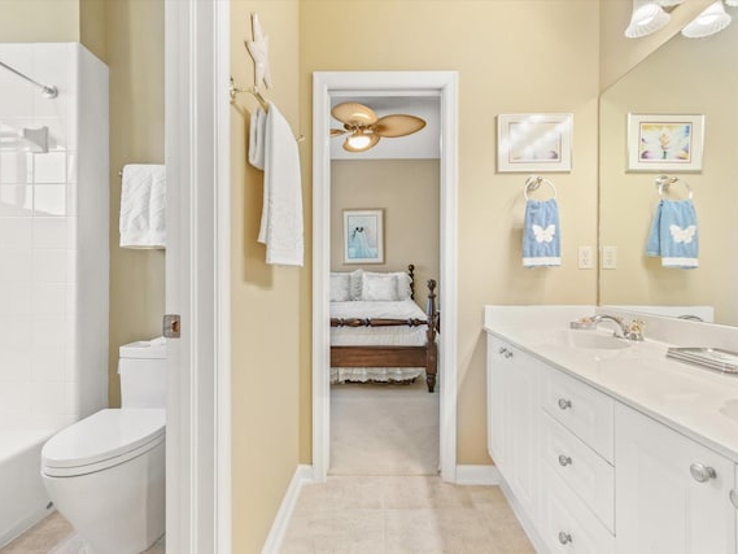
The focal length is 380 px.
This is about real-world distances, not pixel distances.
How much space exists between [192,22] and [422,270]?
479 centimetres

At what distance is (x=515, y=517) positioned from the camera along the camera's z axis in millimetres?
1770

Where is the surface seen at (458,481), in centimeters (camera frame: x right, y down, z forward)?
(49, 111, 205)

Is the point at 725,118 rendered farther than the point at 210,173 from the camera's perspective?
Yes

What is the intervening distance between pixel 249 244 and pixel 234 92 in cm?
48

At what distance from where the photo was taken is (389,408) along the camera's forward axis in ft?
10.4

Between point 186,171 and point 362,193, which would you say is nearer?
point 186,171

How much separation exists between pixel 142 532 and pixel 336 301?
3633 millimetres

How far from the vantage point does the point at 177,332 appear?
1.04 meters

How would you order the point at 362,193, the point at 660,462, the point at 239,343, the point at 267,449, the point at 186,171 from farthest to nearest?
the point at 362,193 > the point at 267,449 > the point at 239,343 > the point at 186,171 > the point at 660,462

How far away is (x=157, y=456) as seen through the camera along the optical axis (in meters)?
1.50

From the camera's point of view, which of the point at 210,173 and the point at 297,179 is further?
the point at 297,179

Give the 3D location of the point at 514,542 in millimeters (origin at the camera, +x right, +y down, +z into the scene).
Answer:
(614, 1125, 1598)

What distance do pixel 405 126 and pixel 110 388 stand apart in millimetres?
2838

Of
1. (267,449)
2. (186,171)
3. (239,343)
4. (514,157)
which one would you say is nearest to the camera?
(186,171)

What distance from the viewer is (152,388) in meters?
1.80

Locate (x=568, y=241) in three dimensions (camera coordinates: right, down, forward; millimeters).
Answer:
(1094, -192, 2070)

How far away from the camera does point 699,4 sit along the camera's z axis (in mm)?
1499

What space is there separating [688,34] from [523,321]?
1394 millimetres

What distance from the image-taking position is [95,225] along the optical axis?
6.44ft

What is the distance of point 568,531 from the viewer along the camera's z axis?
119 centimetres

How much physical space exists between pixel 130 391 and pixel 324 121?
5.59 ft

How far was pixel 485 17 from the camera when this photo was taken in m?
2.05
